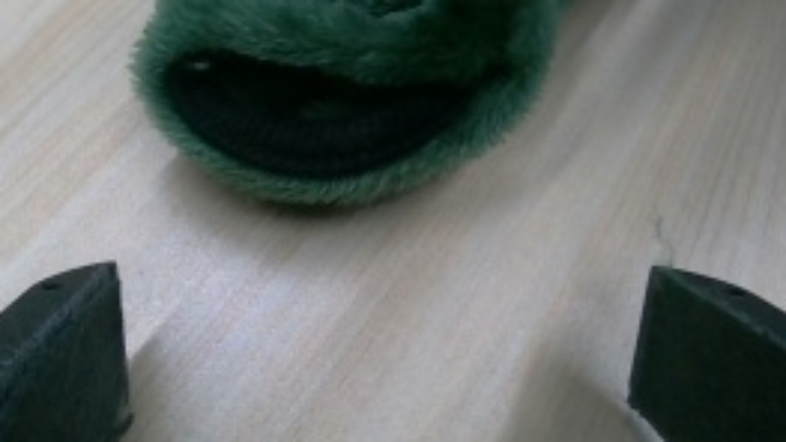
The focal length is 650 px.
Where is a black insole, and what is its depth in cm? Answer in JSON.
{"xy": [309, 123], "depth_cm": 10.8}
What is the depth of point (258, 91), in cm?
11.1
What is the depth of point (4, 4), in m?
0.141
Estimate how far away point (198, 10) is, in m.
0.101
